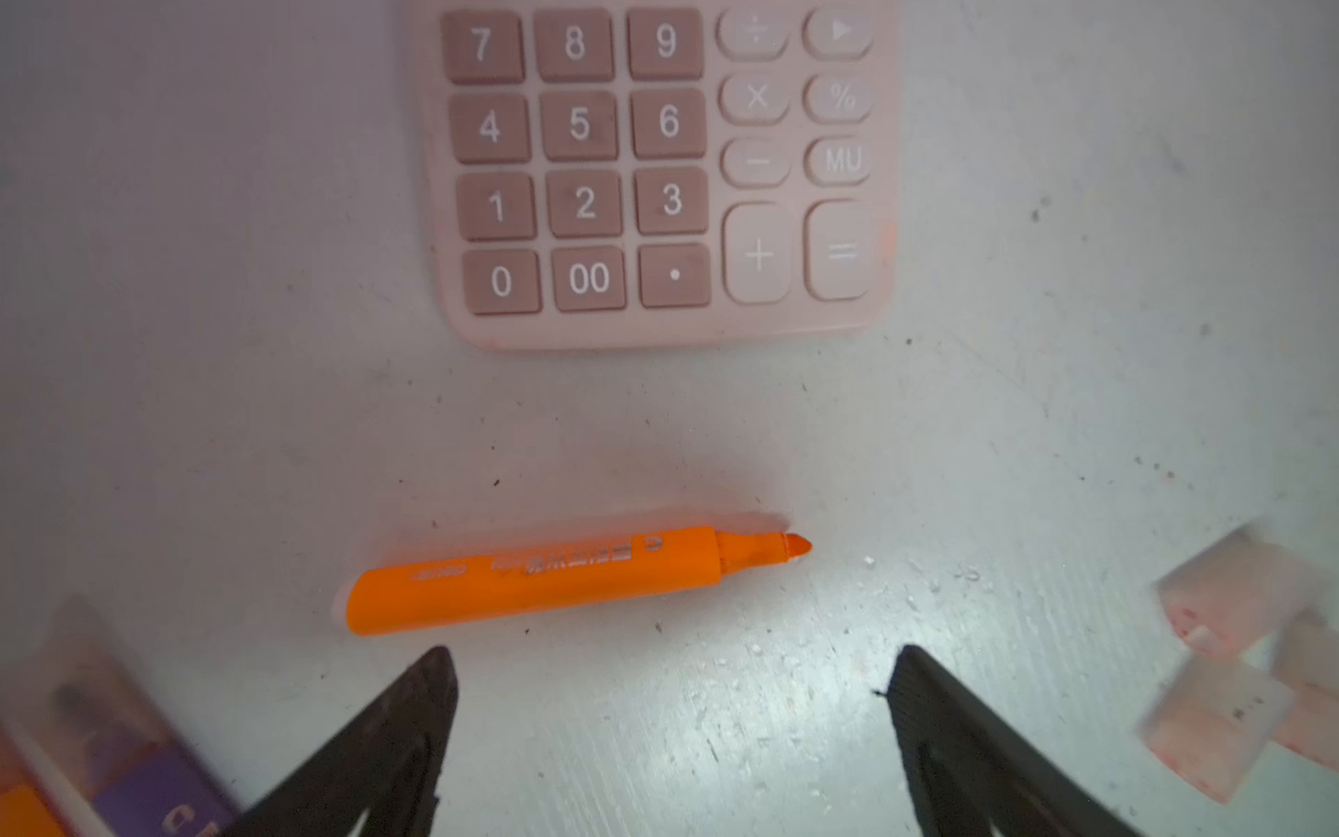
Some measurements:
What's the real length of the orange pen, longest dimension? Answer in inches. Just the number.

4.7

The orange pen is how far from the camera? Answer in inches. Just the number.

4.7

